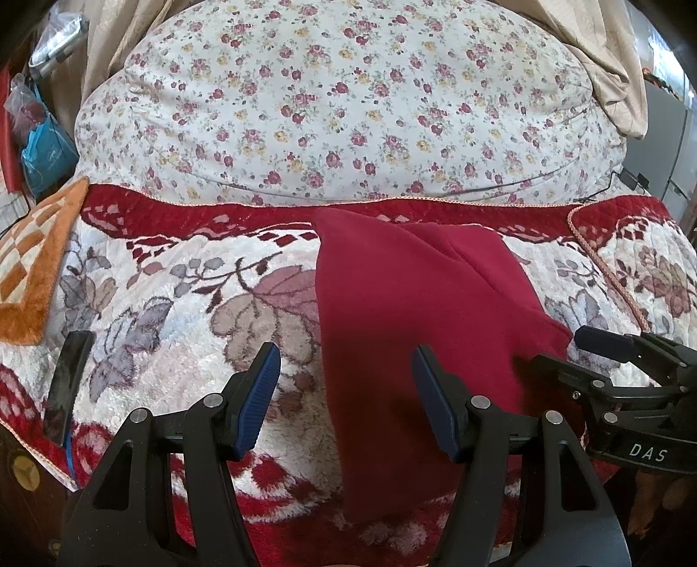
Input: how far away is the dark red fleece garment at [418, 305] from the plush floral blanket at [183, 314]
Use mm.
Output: Best guess: 229 millimeters.
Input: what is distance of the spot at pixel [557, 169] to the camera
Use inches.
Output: It's 16.9 inches away.
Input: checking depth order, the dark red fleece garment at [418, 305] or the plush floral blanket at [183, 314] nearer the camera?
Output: That would be the dark red fleece garment.
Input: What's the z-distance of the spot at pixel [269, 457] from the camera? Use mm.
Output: Roughly 159 millimeters.
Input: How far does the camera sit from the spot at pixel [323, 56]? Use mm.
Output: It's about 362 millimeters away.
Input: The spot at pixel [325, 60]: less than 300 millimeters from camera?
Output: no
